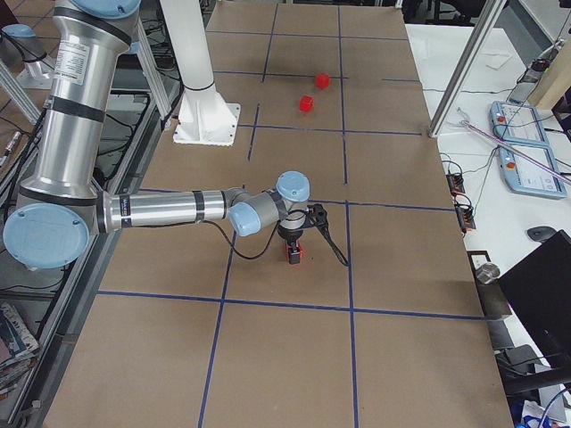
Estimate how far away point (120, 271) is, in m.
1.08
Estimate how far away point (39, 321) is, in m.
1.70
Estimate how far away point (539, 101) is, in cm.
170.2
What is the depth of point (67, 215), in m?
0.54
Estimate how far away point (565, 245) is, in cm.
76.4
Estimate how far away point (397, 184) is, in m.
1.29
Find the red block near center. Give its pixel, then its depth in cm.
(306, 102), 151.8 cm
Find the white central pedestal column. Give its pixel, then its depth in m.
(204, 118), 1.376 m
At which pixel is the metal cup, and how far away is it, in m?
(486, 273), 1.085 m
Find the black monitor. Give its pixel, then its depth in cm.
(538, 290), 85.9 cm
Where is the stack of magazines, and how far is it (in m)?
(19, 349), 1.523 m
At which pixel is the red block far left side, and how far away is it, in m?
(322, 79), 1.621 m
